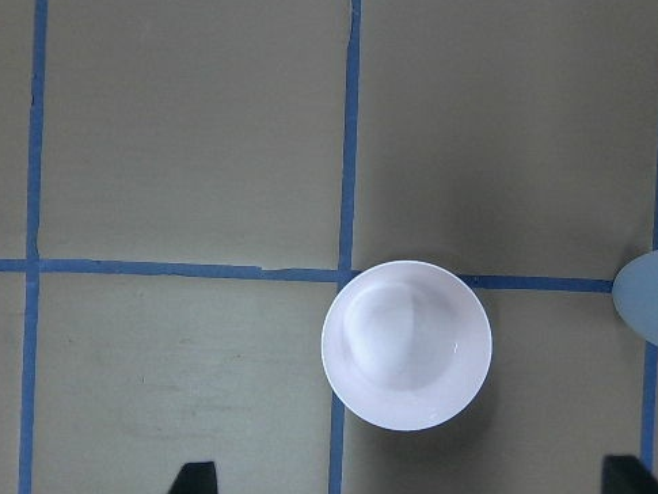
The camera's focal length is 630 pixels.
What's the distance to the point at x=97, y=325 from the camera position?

That's 19.5 inches.

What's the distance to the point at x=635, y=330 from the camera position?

That's 17.5 inches.

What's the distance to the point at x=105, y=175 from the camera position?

That's 19.4 inches.

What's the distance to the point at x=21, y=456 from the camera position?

That's 19.6 inches.

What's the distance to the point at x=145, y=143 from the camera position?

That's 19.3 inches.

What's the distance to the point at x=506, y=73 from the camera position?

That's 18.8 inches.

